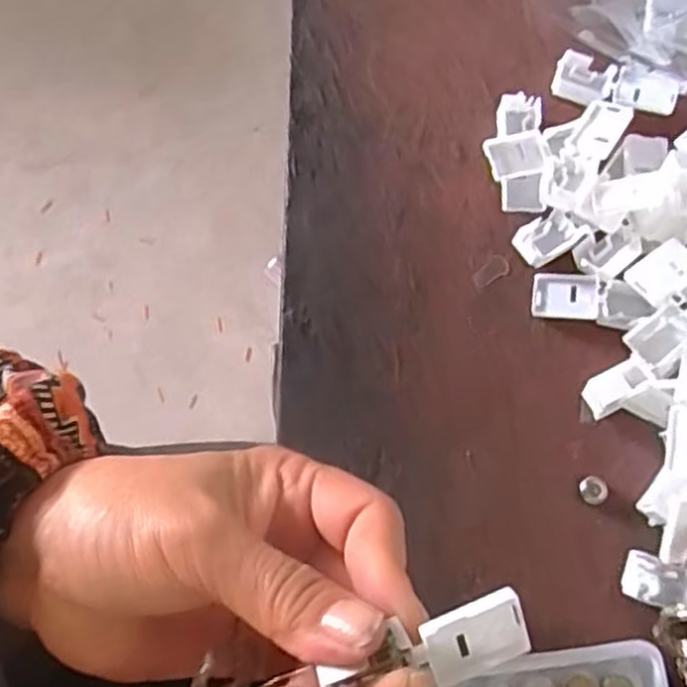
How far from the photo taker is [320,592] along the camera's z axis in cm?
19.4

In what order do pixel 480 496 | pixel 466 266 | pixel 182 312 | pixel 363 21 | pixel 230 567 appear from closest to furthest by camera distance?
pixel 230 567 → pixel 480 496 → pixel 466 266 → pixel 363 21 → pixel 182 312

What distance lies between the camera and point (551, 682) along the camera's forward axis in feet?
0.880

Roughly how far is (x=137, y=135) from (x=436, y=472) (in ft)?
3.333

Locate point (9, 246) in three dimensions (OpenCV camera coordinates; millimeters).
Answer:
(-510, -148, 1124)

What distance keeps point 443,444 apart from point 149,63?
1118 millimetres

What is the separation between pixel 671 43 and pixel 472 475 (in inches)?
8.07

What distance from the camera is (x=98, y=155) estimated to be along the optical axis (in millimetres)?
1135

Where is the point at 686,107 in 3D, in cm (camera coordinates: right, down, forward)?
(15.7, -10.8, 33.7)

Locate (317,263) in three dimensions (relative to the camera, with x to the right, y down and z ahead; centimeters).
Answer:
(-1.2, -3.6, 32.7)

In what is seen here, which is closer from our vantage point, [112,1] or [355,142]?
[355,142]

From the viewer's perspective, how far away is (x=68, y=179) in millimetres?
1128

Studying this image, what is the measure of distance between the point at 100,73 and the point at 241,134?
0.291 m

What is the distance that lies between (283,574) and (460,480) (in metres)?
0.123

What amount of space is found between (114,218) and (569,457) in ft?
3.160

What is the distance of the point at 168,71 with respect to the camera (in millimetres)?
1218

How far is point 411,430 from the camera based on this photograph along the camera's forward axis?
0.308 metres

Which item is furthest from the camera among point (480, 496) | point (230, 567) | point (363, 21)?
point (363, 21)

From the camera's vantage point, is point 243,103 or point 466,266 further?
point 243,103

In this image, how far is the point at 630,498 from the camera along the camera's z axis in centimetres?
30.4

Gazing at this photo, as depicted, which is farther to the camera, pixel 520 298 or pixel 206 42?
pixel 206 42

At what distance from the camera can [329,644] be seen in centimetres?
18.4

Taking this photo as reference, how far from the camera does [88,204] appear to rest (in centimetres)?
113.0
